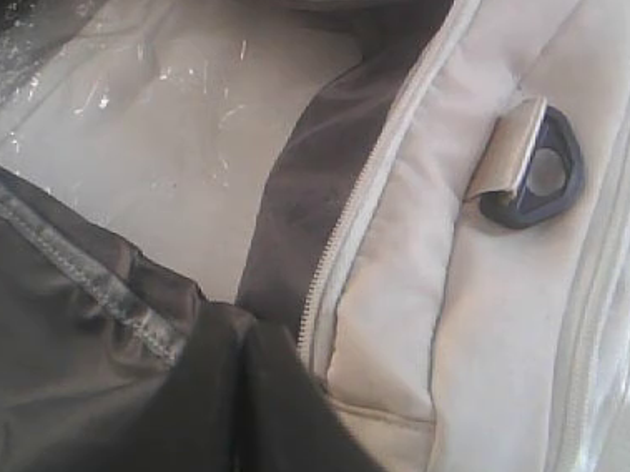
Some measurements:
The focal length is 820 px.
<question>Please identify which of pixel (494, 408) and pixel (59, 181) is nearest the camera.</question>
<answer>pixel (494, 408)</answer>
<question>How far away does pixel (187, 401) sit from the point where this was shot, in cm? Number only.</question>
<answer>9</answer>
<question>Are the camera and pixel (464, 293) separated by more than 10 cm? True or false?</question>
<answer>true</answer>
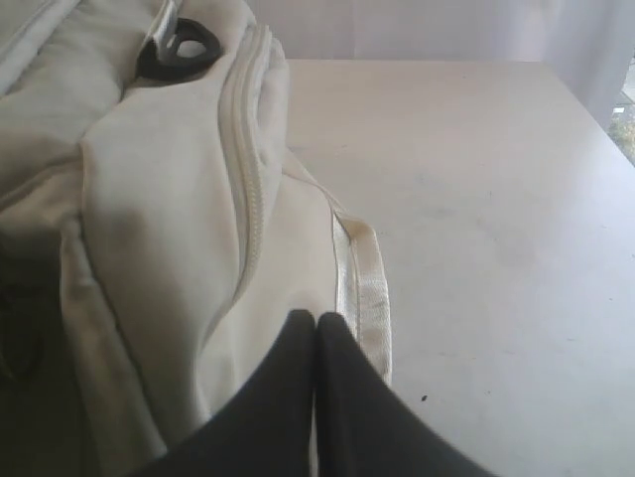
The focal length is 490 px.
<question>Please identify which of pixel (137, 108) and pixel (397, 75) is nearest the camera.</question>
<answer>pixel (137, 108)</answer>
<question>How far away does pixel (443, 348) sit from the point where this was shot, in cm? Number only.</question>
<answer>29</answer>
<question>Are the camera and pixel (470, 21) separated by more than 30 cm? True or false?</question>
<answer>true</answer>
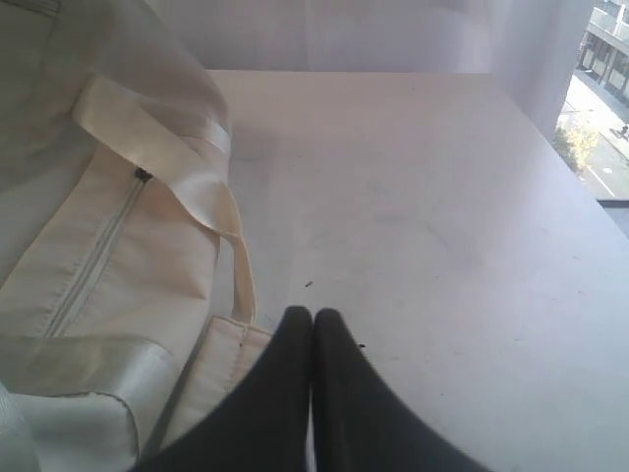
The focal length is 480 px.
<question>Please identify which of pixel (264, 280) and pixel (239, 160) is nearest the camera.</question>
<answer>pixel (264, 280)</answer>
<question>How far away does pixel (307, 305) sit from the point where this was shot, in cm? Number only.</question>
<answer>33</answer>
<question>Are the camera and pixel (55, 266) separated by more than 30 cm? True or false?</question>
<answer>false</answer>
